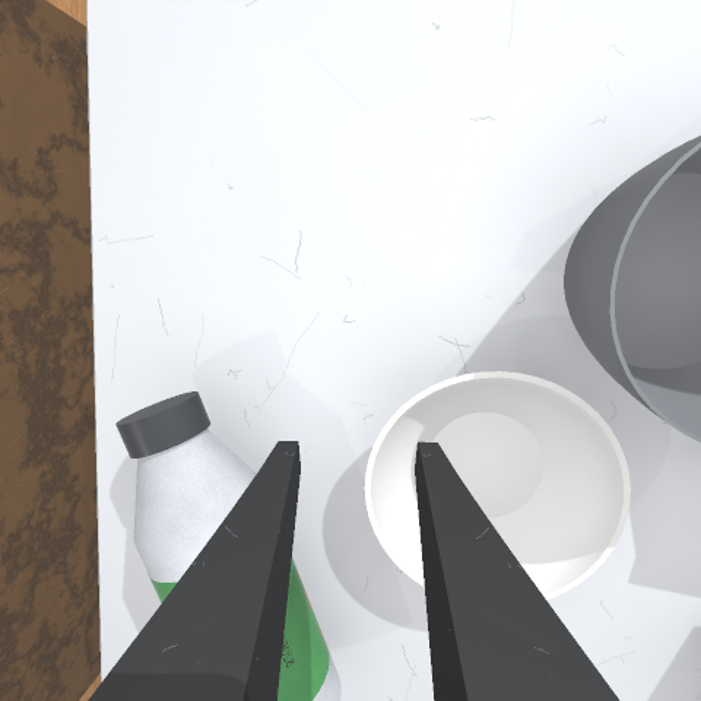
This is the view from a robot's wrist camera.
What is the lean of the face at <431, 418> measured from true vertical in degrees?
49 degrees
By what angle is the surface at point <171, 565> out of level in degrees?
3 degrees
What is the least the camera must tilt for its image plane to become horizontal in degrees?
15 degrees
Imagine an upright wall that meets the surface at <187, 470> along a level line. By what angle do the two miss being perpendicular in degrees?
44 degrees
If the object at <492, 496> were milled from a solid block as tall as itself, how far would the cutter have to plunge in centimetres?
2.3 cm
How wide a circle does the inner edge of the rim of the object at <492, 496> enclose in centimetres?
8.6 cm
